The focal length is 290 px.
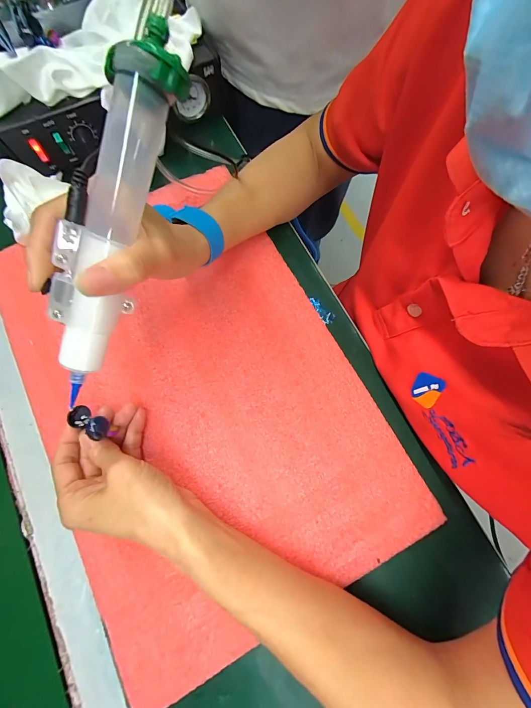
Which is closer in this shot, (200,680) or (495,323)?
(495,323)

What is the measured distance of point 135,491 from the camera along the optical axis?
185 mm

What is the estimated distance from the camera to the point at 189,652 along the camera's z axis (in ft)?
0.689

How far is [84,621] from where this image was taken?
22.1 cm

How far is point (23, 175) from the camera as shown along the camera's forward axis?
0.826ft

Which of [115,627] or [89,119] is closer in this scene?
[115,627]

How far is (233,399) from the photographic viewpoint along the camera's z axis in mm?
260

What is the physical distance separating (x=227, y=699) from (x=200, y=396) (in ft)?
0.731

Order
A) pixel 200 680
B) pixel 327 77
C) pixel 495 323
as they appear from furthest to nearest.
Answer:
pixel 327 77 > pixel 200 680 > pixel 495 323

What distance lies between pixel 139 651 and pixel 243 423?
17.4 centimetres

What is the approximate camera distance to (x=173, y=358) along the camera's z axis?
268 mm

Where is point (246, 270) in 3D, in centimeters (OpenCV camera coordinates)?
(-1.9, -8.4, 29.4)

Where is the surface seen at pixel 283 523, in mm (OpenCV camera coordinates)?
(14, 137, 235)

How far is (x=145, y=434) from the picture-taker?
25.1 centimetres

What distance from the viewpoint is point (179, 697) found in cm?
20.4

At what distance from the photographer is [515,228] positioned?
16.4cm

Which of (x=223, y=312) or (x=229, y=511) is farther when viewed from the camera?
(x=223, y=312)

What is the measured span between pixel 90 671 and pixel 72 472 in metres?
0.148

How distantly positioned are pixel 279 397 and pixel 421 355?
4.75 inches

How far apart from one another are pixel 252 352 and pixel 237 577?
16.7 centimetres

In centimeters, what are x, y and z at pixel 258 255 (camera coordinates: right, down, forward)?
(-0.7, -10.1, 30.0)

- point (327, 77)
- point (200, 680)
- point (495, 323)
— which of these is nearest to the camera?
point (495, 323)

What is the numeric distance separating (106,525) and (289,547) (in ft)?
0.450
